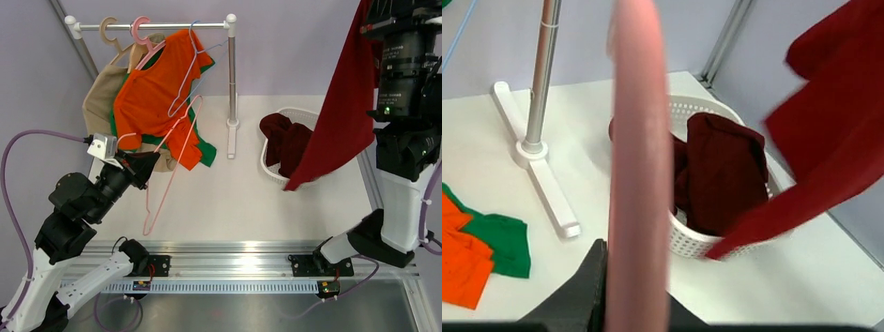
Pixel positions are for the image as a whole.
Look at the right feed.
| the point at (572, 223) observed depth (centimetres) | 61.5 |
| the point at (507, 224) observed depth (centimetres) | 58.0 |
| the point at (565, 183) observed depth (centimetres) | 69.9 |
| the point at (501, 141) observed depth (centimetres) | 71.7 |
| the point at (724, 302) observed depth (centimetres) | 63.7 |
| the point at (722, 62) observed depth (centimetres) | 112.4 |
